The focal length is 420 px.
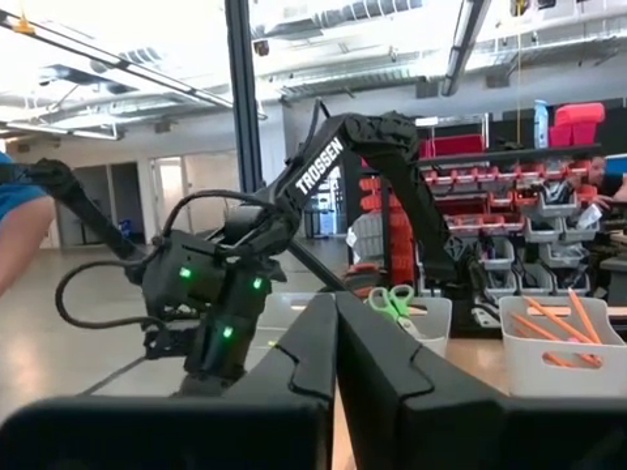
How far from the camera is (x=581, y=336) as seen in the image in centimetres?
56.1

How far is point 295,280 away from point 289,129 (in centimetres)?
393.5

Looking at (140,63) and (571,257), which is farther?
(140,63)

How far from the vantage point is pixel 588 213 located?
2098 millimetres

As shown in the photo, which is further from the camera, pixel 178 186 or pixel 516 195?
pixel 178 186

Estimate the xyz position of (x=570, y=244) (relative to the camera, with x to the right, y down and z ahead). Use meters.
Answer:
(1.228, 0.047, 2.085)

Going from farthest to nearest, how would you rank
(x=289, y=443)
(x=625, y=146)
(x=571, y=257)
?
(x=625, y=146), (x=571, y=257), (x=289, y=443)

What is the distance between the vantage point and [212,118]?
4.699 meters

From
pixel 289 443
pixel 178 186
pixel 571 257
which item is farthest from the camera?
pixel 178 186

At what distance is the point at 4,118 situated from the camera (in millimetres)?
4383

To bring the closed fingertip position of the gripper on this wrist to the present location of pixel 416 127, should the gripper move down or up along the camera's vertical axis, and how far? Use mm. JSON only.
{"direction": "up", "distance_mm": 177}

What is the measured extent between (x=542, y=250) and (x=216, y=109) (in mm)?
3692

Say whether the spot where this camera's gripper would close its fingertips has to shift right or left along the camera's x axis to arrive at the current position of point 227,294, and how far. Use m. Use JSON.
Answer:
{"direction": "left", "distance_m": 0.093}

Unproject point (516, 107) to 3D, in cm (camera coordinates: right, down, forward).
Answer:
(202.8, -127.7, 433.8)

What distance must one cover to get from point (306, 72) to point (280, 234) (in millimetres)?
4327

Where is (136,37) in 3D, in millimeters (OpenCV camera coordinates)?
(-1597, -1781, 3705)

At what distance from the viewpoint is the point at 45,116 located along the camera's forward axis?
14.921ft

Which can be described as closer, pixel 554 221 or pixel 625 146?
pixel 554 221

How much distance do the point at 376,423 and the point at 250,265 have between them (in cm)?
38.3

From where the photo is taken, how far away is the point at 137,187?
4.709m

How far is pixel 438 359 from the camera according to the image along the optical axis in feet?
0.229

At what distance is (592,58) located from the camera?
4.171 m

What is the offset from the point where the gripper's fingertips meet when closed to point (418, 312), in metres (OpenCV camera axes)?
(0.167, 0.109, 0.594)

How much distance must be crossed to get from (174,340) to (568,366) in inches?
17.12

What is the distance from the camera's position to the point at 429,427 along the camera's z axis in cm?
5.0

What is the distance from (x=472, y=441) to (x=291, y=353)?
3.6 centimetres

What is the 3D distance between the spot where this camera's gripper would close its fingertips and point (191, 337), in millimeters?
353
